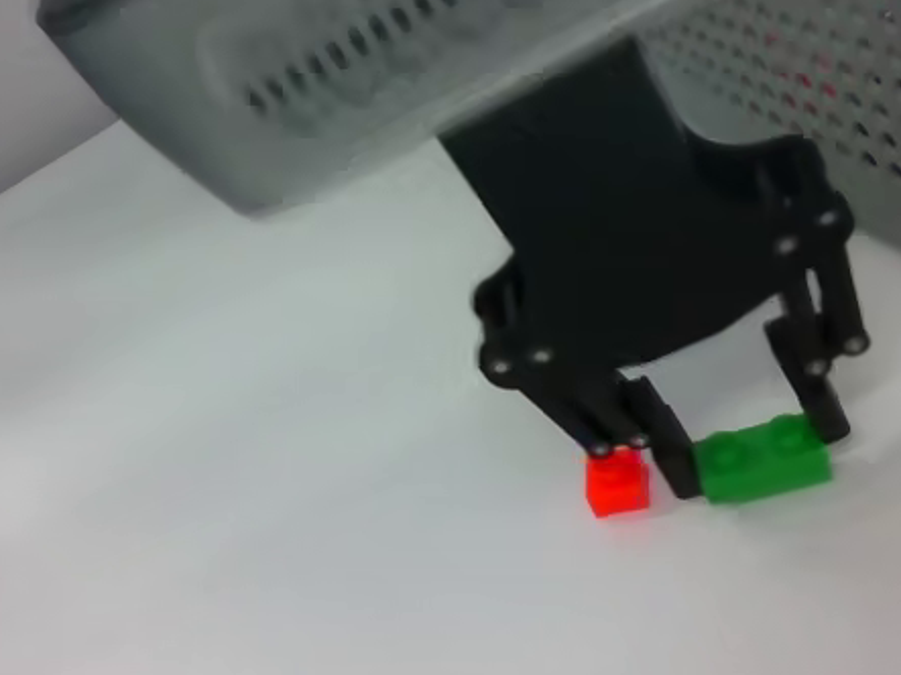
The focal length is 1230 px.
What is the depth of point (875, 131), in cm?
33.5
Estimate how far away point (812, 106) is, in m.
0.355
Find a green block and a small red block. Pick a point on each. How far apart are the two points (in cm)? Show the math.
Green block: pixel (769, 458), depth ~ 31.8 cm
Small red block: pixel (617, 478), depth ~ 33.9 cm
Difference in the image plane ~ 3.6 cm
Depth difference = 33.9 - 31.8 = 2.1 cm
Total distance = sqrt(difference in the image plane**2 + depth difference**2) = sqrt(3.6**2 + 2.1**2) = 4.2 cm
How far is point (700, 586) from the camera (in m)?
0.314
